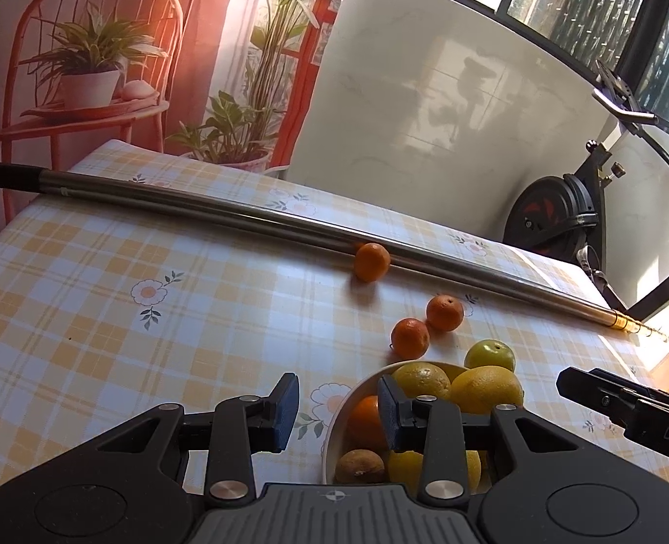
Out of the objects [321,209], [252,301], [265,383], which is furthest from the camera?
[321,209]

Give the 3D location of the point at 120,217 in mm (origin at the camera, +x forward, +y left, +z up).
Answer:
(338, 227, 61)

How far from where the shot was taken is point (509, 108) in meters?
1.310

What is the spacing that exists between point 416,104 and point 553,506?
148.8 centimetres

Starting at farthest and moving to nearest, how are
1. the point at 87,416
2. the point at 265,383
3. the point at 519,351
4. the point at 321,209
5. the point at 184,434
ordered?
the point at 321,209
the point at 519,351
the point at 265,383
the point at 87,416
the point at 184,434

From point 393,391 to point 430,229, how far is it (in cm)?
44.1

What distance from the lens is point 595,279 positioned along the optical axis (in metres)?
0.797

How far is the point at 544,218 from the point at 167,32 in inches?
54.49

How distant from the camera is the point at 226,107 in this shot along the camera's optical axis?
92.3cm

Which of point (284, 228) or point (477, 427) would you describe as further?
point (284, 228)

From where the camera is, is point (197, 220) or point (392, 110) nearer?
point (197, 220)

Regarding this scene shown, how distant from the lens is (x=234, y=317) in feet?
0.949

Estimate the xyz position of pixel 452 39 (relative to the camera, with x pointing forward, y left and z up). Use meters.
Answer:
(1.147, -0.446, 0.902)

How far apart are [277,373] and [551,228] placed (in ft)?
4.167

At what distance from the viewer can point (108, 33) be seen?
54.1 cm

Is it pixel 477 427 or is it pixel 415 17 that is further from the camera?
pixel 415 17

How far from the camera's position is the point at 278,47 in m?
0.898

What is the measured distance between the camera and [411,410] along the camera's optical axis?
0.106m

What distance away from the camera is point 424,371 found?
23.8cm

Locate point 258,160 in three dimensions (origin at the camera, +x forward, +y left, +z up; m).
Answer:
(1.127, 0.243, 0.361)

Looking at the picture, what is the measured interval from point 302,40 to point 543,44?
3.455 ft

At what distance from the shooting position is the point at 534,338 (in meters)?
0.394

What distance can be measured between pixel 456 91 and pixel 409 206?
56.5 centimetres
